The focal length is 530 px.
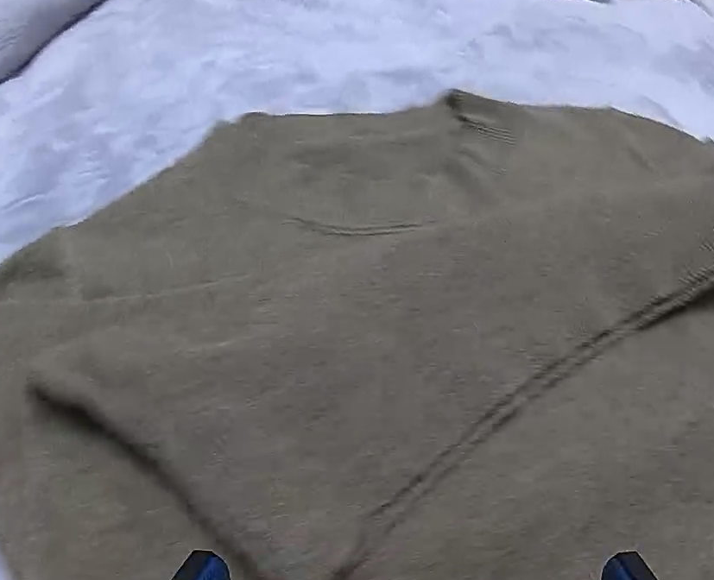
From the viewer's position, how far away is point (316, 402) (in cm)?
16.8

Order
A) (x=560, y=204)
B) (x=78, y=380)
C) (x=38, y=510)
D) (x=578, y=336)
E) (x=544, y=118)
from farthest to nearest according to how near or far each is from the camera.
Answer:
(x=544, y=118)
(x=560, y=204)
(x=578, y=336)
(x=78, y=380)
(x=38, y=510)

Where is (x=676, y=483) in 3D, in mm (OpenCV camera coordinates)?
(118, 67, 161)

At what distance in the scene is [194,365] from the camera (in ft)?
0.568

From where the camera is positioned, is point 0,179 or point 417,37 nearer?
point 0,179

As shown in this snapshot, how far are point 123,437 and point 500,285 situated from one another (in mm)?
147

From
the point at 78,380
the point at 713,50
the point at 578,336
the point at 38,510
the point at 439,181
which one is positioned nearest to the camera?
the point at 38,510

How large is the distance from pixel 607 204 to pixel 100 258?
22.4 centimetres

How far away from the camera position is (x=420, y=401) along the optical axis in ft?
0.566

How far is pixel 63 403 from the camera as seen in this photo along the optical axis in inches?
6.41

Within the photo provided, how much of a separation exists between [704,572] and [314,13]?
43.3 cm

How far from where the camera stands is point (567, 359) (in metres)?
0.189

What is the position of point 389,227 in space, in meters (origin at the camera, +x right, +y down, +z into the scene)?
(0.014, -0.028, 0.240)

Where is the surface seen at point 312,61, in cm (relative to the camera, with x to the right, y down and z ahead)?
(-3.1, -15.0, 32.4)

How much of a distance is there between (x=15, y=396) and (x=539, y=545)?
0.189 meters

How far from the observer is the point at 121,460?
156 millimetres

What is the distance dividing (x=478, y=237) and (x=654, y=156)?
0.175m

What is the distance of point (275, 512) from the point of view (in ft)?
0.472

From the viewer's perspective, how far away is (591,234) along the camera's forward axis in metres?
0.218

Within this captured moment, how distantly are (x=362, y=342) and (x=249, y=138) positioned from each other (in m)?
0.133

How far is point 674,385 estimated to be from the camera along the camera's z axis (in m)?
0.185

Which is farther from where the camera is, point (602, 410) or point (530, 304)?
point (530, 304)

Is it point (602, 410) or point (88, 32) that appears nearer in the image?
point (602, 410)
